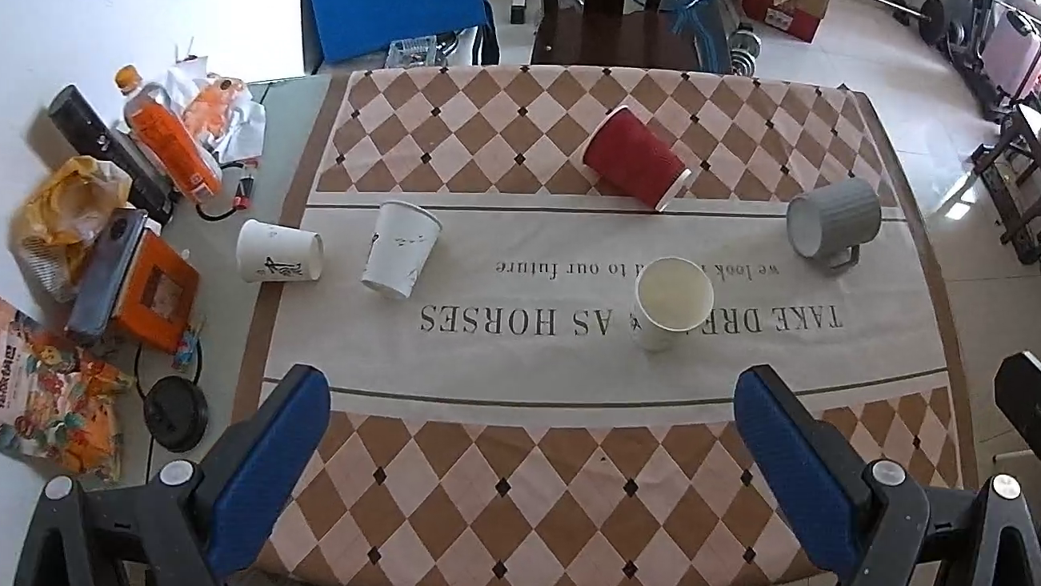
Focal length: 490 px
<question>Counting the small white cup seen at column 407, row 232 and the red ribbed paper cup seen at column 626, row 153, how many lie further left in the image than the red ribbed paper cup seen at column 626, row 153: none or one?
Options: one | none</question>
<answer>one</answer>
<question>Which direction, left or right, must x grow across the image so that the red ribbed paper cup seen at column 626, row 153 gets a larger x than the orange bottle seen at column 154, row 123?
Options: right | left</question>
<answer>right</answer>
<question>Which side edge of the image, left or right, would the orange bottle seen at column 154, row 123 reach if pushed sideways along the longest route out?
Options: right | left</question>
<answer>right</answer>
<question>Of two statements, 'the tall white cup seen at column 270, row 254 is left of the centre' and 'the tall white cup seen at column 270, row 254 is right of the centre', which is false, the first or the second?
Options: the first | the second</question>
<answer>the second</answer>
